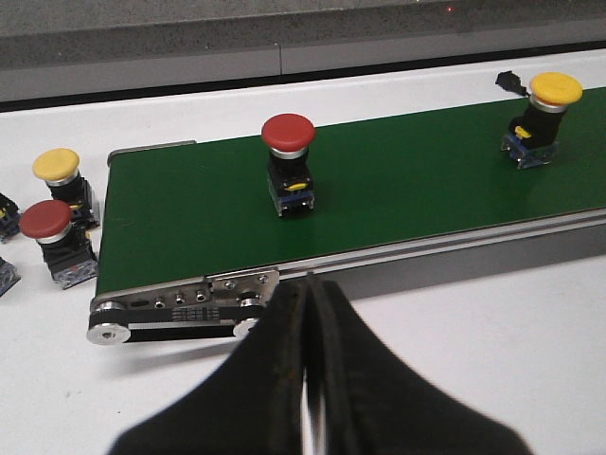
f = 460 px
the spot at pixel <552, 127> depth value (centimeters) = 37.3
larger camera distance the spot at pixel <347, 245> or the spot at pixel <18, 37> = spot at pixel <18, 37>
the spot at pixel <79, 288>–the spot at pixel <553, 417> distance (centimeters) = 39.0
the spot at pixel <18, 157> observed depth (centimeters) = 52.3
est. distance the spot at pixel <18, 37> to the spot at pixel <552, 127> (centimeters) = 54.8
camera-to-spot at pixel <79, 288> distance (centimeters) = 40.8
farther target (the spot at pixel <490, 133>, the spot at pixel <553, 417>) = spot at pixel <490, 133>
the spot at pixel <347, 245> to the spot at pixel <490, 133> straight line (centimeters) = 19.4
